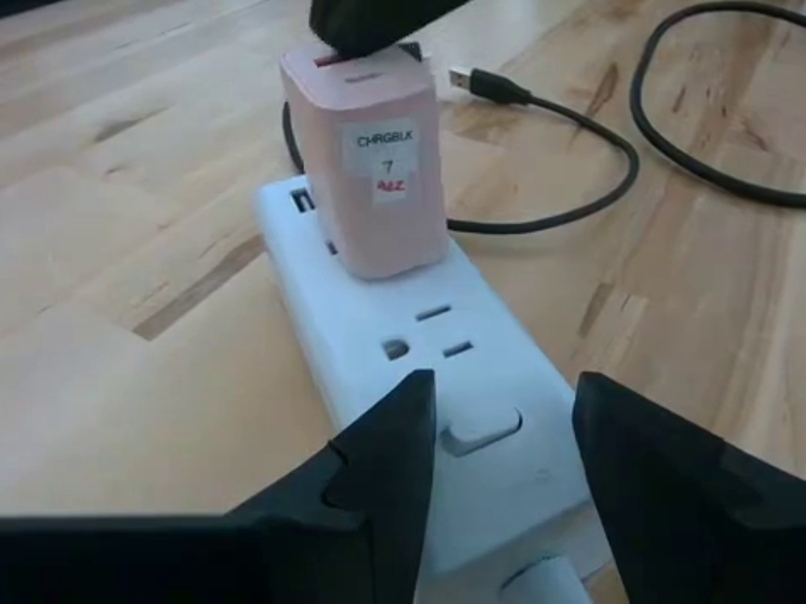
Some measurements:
From the camera's view, the pink charger is not on which side of the USB plug: right or left? right
If I crop a thin strip at a time from the left side, which of the USB plug or the pink charger stays in the picture longer? the USB plug
